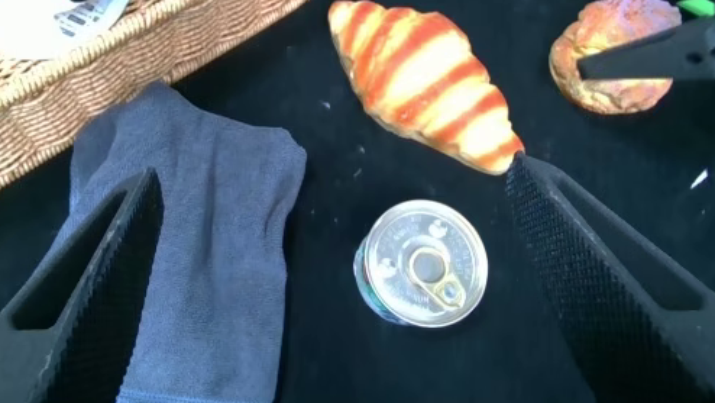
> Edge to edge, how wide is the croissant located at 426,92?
about 2.8 in
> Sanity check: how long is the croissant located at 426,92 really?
about 4.9 in
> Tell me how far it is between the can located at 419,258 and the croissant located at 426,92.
about 4.0 in
